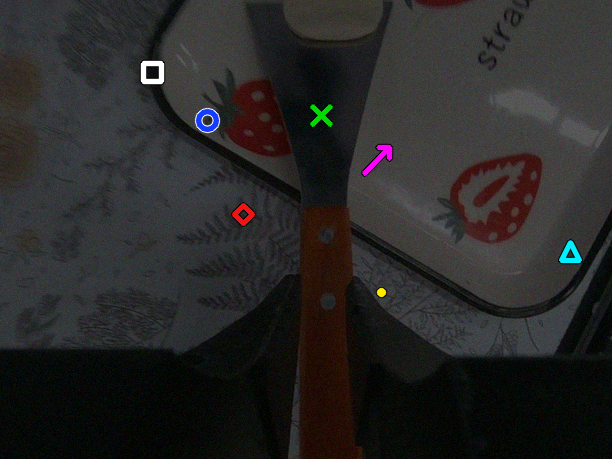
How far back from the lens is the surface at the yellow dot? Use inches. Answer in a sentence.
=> Looking through the camera, the surface at the yellow dot is about 9.2 inches away.
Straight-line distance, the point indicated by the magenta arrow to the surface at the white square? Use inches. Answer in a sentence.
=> Measured point to point, the point indicated by the magenta arrow and the surface at the white square are 5.3 inches apart.
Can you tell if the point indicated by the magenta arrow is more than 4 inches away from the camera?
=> yes
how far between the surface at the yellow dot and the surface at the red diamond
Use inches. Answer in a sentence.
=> The direct distance between the surface at the yellow dot and the surface at the red diamond works out to 3.6 inches.
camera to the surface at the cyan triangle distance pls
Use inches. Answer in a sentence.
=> In this image, the depth of the surface at the cyan triangle is roughly 8.9 inches.
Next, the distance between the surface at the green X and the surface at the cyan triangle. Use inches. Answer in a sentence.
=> The distance of the surface at the green X from the surface at the cyan triangle is about 6.3 inches.
